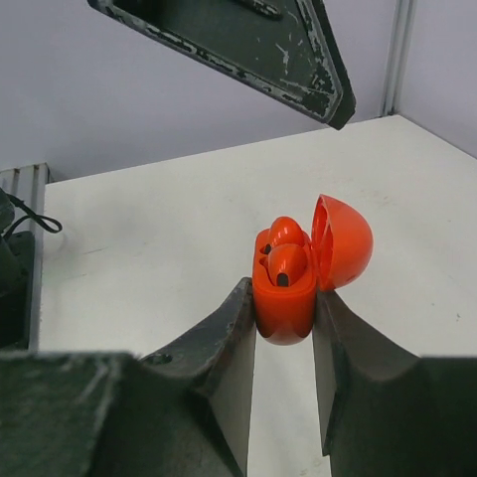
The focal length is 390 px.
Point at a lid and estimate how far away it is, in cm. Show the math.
Location: (342, 234)
Opposite edges: (341, 202), (341, 285)
Apparent size = 285 - 202 = 83 px
True size ≈ 2.7 cm
Depth = focal length × true size / apparent size = 390 × 2.7 / 83 = 12.7 cm
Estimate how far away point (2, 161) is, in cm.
64.6
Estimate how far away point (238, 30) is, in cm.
12.8
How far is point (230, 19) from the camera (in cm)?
12.7
